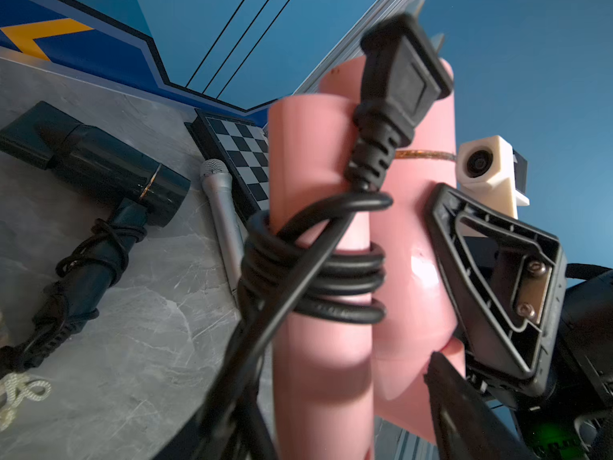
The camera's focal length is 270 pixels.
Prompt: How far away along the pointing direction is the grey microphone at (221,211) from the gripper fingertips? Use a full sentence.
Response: Along where the gripper points, the separation between its tips and the grey microphone at (221,211) is 0.316 m.

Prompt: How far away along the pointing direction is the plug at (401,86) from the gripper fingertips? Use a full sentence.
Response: Along where the gripper points, the separation between its tips and the plug at (401,86) is 0.019 m.

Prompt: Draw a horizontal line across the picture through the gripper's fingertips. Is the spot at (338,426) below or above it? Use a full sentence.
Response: In the picture, the spot at (338,426) is below the gripper's fingertips.

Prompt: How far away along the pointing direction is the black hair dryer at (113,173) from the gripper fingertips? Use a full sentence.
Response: Along where the gripper points, the separation between its tips and the black hair dryer at (113,173) is 0.217 m.

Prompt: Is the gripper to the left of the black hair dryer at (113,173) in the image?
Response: no

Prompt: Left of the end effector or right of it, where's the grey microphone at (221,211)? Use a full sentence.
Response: To reach the grey microphone at (221,211), the hand has to go left.

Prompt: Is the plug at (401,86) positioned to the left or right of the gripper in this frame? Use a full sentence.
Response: To bring the tool in line with the plug at (401,86), nudge it right.

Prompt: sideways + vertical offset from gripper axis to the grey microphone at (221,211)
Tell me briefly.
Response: You'd move 0.191 m to the left and 0.098 m down.

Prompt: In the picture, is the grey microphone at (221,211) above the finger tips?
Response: Yes.

